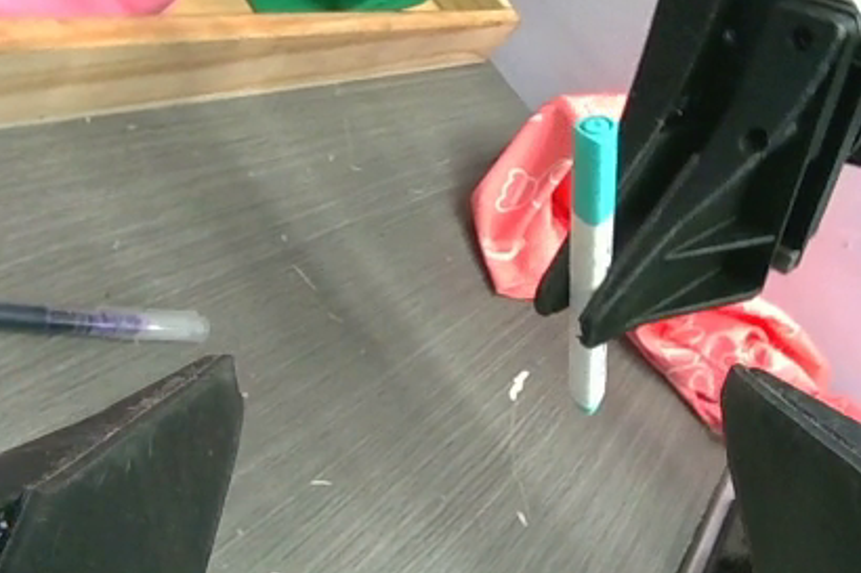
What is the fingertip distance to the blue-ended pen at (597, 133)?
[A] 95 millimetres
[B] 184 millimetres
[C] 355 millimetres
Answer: A
